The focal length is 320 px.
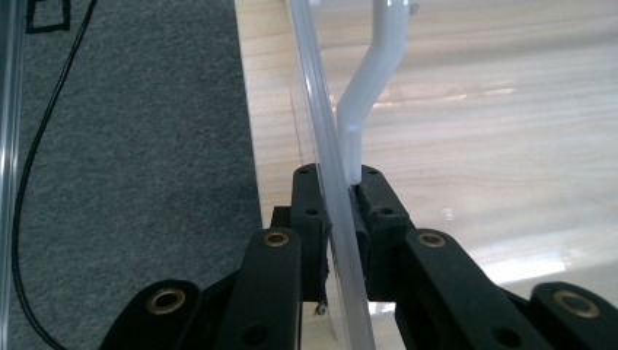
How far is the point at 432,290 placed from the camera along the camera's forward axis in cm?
6.0

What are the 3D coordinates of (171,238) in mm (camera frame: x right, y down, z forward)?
(-334, 153, 764)

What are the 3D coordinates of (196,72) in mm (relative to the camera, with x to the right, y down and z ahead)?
(-306, -279, 853)

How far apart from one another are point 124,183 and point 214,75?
362 mm

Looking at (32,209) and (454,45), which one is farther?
(32,209)

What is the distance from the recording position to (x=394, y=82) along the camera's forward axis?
189 millimetres

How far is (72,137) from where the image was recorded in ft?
2.606

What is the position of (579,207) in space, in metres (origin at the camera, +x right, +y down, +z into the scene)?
(0.157, 0.019, 0.182)

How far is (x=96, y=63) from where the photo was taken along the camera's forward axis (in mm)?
837

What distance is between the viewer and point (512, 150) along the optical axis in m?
0.186

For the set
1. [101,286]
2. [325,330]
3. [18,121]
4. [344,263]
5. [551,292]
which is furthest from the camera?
[18,121]

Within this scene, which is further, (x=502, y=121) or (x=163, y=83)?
(x=163, y=83)

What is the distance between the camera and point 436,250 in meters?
0.071

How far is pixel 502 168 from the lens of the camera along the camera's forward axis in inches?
7.23

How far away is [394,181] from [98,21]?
1.024 metres

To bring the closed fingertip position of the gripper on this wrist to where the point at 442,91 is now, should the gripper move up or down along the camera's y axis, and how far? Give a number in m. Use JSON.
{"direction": "up", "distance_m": 0.058}

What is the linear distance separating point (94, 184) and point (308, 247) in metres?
0.874

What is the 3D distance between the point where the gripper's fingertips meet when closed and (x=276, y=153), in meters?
0.072

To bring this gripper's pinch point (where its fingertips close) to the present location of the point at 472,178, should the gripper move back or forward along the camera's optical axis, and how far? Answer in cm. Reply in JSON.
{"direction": "forward", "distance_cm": 6.8}

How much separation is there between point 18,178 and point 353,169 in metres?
0.994

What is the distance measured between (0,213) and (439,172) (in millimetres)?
983

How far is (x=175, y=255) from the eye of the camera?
29.75 inches

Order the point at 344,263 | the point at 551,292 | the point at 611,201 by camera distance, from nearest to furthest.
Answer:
the point at 551,292 → the point at 344,263 → the point at 611,201

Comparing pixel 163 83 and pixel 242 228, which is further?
pixel 163 83

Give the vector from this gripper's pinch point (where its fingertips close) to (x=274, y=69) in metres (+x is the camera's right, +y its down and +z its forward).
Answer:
(-0.030, -0.070, 0.073)

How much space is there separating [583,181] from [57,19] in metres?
1.165

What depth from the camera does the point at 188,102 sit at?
32.89 inches
